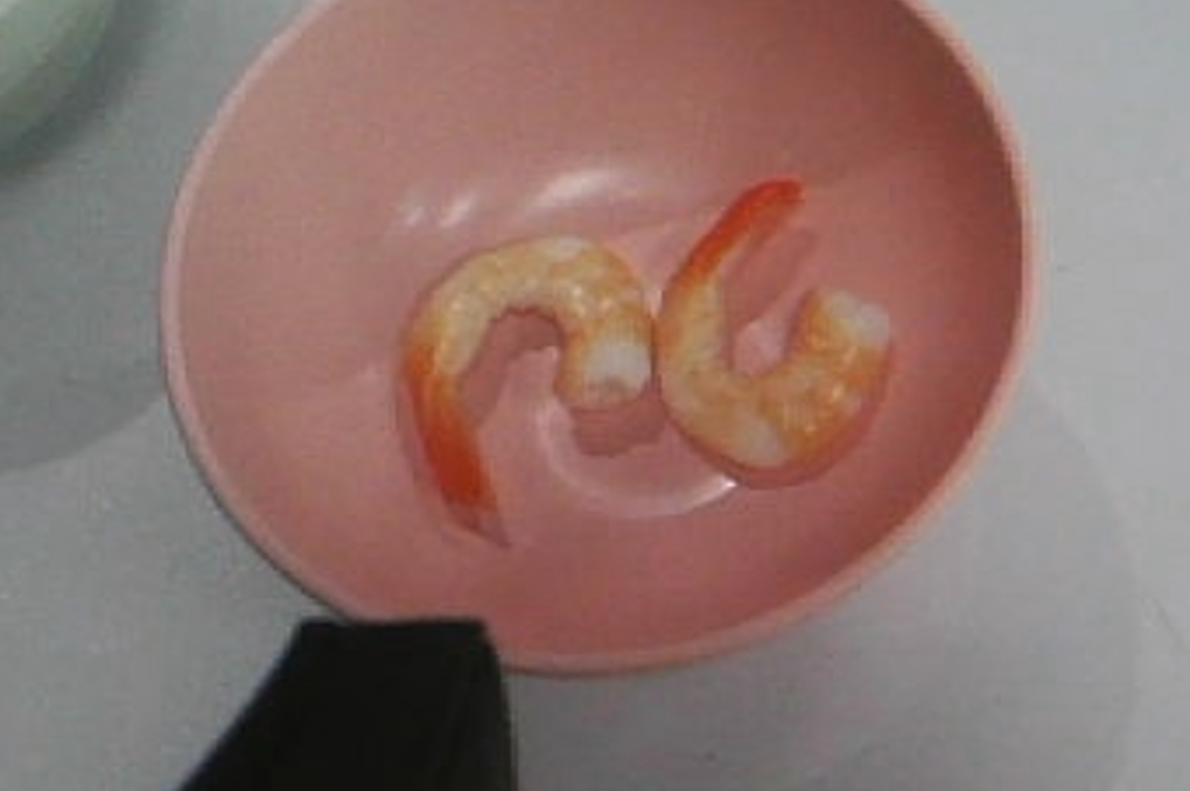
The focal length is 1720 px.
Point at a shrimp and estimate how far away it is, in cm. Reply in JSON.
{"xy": [757, 421], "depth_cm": 30.4}
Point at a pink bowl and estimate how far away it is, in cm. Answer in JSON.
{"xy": [579, 64], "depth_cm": 31.4}
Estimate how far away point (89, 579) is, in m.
0.308
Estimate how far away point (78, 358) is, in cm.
32.6
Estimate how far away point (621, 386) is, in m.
0.309
